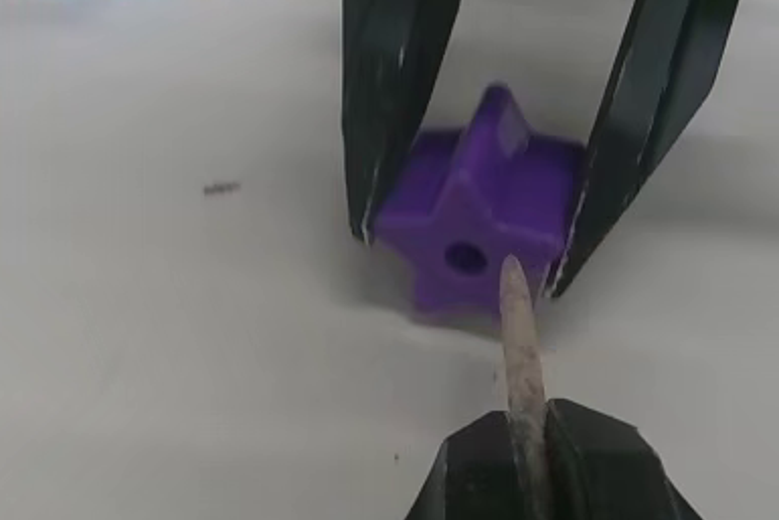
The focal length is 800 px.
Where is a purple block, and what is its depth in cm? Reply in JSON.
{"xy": [480, 199], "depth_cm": 13.1}
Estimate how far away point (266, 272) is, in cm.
15.5
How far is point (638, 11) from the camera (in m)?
0.126
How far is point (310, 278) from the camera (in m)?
0.155
